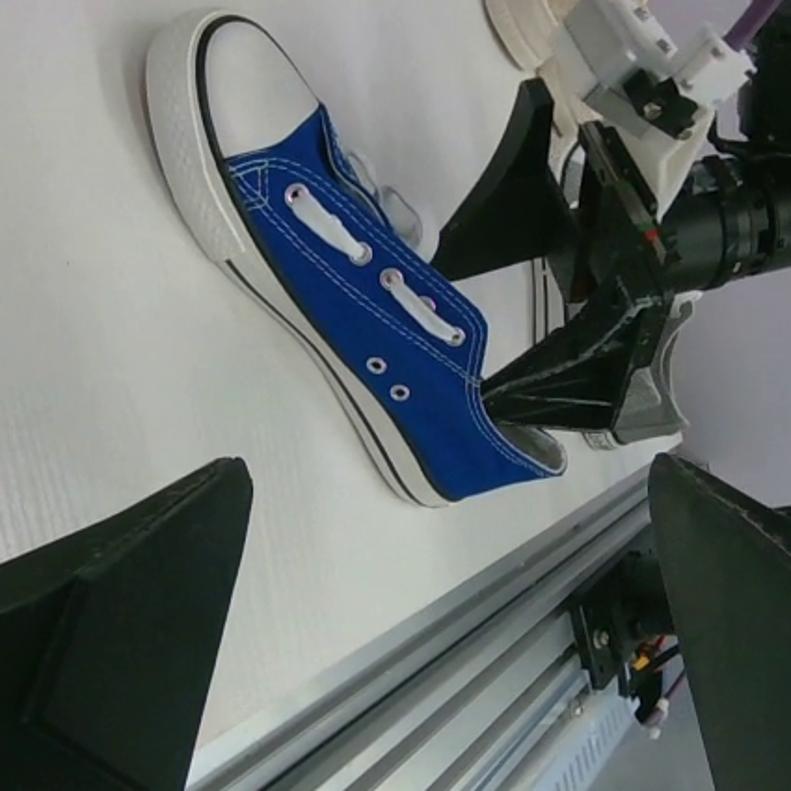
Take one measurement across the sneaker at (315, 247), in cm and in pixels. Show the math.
True span ≈ 24.1 cm
Opposite edges: (156, 35), (498, 489)
Apparent span = √((498 − 156)² + (489 − 35)²) = 568 px
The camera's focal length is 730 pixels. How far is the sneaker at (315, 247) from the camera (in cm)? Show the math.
Depth = focal length × true span / apparent span = 730 × 24.1 / 568 = 31.0 cm
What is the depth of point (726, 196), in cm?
29.9
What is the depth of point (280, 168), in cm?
28.0
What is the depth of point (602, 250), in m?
0.302
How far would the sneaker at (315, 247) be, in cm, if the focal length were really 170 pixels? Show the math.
Depth = focal length × true span / apparent span = 170 × 24.1 / 568 = 7.2 cm
